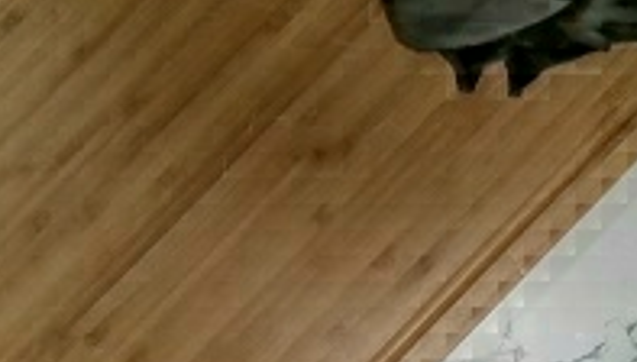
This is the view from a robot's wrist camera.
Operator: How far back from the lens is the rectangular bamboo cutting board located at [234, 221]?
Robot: About 470 millimeters
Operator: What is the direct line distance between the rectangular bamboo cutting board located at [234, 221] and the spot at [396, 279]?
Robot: About 81 millimeters
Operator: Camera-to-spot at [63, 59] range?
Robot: About 489 millimeters
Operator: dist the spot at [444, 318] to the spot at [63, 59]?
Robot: About 222 millimeters
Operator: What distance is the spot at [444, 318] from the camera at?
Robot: About 458 millimeters
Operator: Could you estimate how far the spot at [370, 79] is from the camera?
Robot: About 476 millimeters
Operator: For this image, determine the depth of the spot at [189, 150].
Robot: About 477 millimeters
